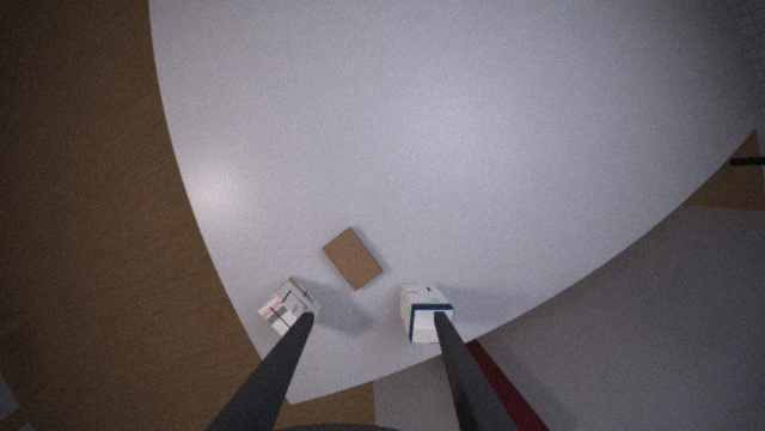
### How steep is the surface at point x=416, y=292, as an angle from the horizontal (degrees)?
90 deg

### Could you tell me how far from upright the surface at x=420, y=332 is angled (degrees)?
90 deg

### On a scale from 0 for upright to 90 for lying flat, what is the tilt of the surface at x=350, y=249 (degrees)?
90 deg

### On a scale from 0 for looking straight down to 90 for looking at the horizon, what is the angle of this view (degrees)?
6 deg

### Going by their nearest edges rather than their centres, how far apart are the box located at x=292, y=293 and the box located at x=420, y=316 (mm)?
86 mm

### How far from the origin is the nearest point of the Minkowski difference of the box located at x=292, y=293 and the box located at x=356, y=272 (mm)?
43 mm

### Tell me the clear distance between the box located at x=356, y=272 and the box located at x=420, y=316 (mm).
25 mm

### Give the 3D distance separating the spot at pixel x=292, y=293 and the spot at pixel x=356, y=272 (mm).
69 mm

